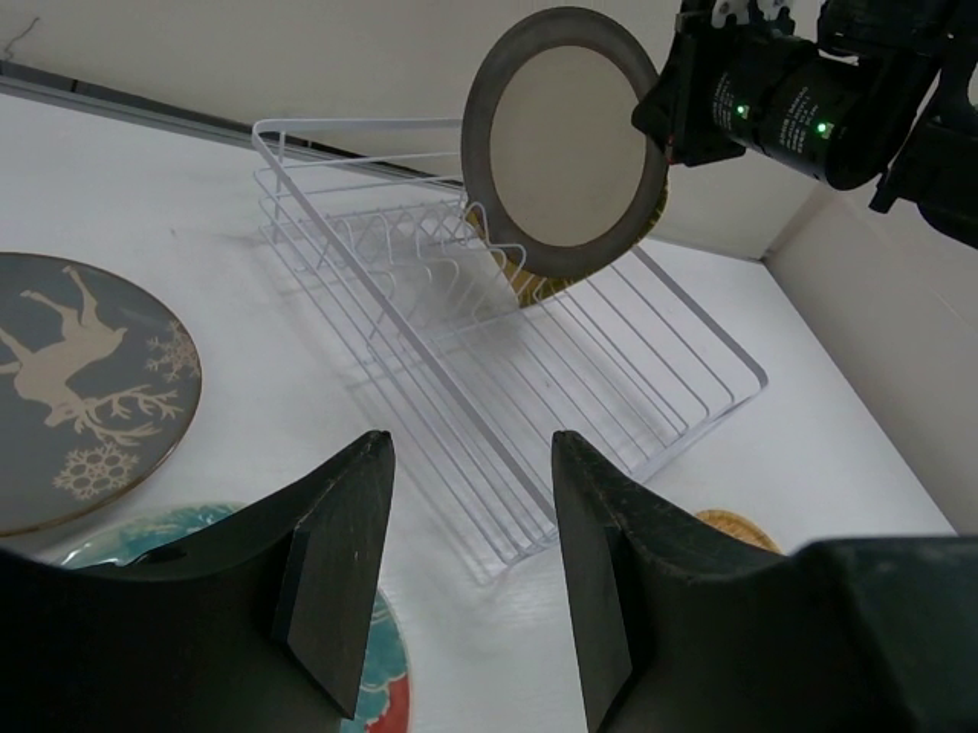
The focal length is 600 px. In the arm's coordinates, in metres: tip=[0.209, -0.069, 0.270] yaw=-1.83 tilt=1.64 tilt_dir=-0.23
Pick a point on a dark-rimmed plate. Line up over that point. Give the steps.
Dark-rimmed plate: pixel (566, 138)
Spot straight below the gripper: (294, 709)
Error right in the image ≈ 0.106 m
Error up in the image ≈ 0.401 m
Image right, in the arm's axes = (cos(yaw), sin(yaw)) = (cos(-1.83), sin(-1.83)) = (-0.256, -0.967)
Image up, in the arm's axes = (-sin(yaw), cos(yaw)) = (0.967, -0.256)
Move = error right * image right + error up * image up = 0.106 * (-0.256, -0.967) + 0.401 * (0.967, -0.256) = (0.361, -0.205) m
New position = tip + move = (0.209, -0.069) + (0.361, -0.205) = (0.570, -0.274) m
Length of the move = sqrt(0.361^2 + (-0.205)^2) = 0.415 m
Lined up before the move (within 0.02 m)? 0.415 >= 0.02, so no
